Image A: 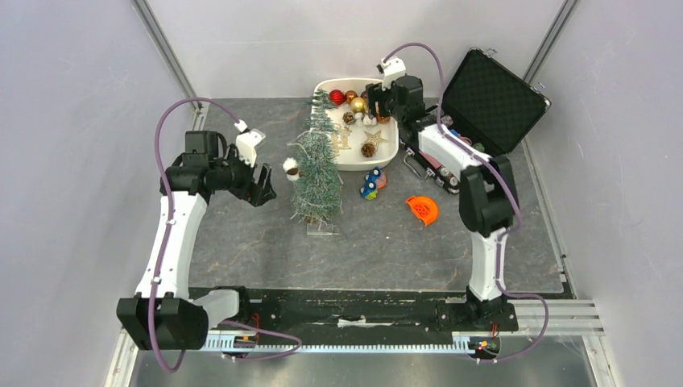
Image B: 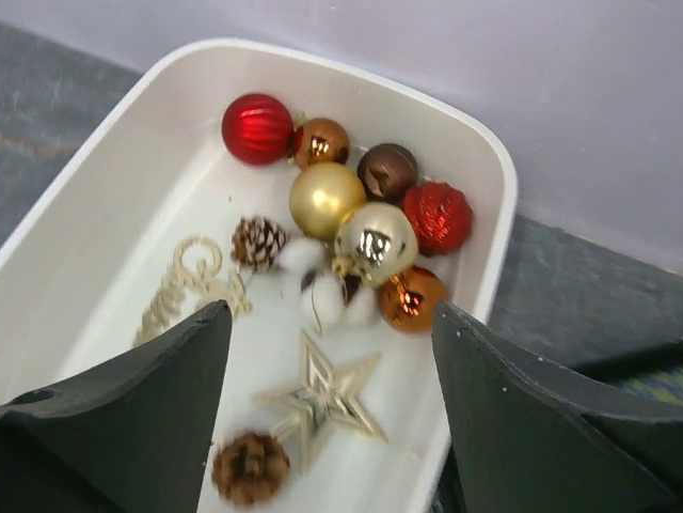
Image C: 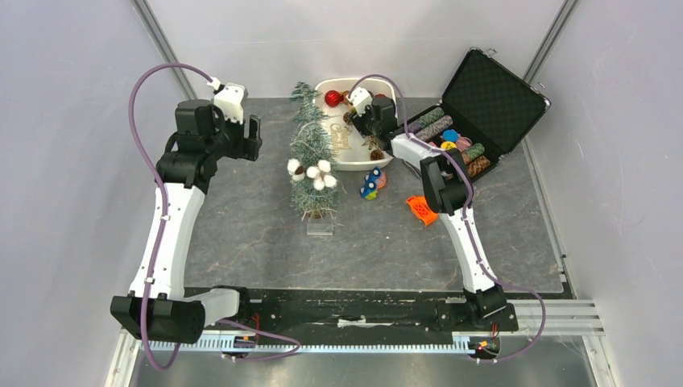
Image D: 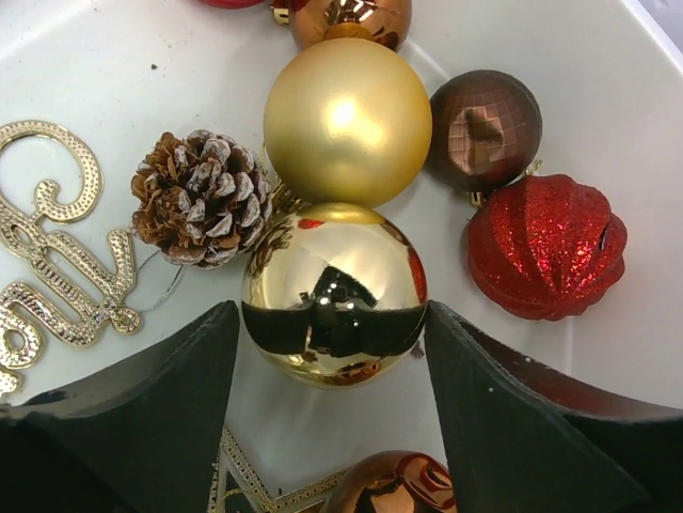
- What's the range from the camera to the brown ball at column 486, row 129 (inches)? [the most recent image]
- around 6.6 in
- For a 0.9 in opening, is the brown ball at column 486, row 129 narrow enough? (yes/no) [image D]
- no
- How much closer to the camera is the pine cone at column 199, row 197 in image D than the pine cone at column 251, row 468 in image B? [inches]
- 5.5 in
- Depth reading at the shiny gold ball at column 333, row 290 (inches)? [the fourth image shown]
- around 4.8 in
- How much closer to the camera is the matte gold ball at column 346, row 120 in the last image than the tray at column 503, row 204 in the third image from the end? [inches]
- 5.9 in
